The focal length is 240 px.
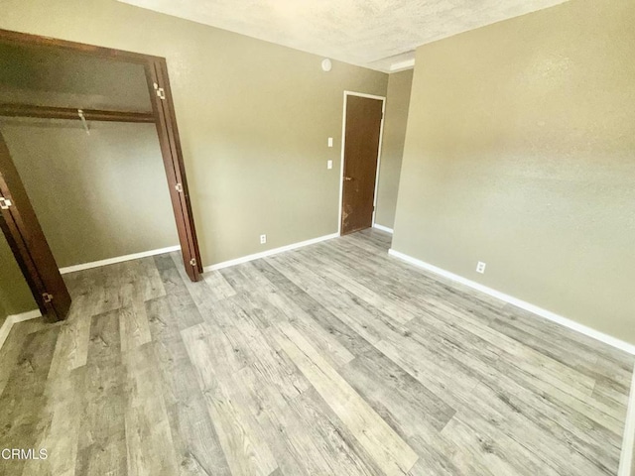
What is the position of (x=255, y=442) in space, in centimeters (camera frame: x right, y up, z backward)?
(-33, -107, -125)

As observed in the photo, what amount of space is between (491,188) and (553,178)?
16.9 inches

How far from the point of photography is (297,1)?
1.80 m

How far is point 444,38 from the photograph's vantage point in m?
2.36

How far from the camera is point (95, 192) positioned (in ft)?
9.22

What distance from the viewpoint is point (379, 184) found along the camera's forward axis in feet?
14.0

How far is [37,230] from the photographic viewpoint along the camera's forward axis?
1.92m

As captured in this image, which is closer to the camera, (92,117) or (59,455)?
(59,455)

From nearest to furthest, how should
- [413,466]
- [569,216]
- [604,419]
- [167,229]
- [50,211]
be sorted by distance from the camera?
1. [413,466]
2. [604,419]
3. [569,216]
4. [50,211]
5. [167,229]

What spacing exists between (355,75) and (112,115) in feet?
9.61

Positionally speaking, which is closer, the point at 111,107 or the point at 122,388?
the point at 122,388

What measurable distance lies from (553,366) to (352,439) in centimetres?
159

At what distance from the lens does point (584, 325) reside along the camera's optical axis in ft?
6.62

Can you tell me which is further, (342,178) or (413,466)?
(342,178)

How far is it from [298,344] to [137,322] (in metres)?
1.40

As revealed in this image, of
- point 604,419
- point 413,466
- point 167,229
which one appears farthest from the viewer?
point 167,229

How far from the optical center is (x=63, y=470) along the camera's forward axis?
112cm

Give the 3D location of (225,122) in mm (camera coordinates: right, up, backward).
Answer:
(-979, 1233, -2539)

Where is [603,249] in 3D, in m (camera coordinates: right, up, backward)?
(2.22, -0.09, -1.84)

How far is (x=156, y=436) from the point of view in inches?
49.7

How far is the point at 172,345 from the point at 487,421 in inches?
84.5

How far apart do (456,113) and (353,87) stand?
157 centimetres

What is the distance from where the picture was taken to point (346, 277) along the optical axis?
2801 mm
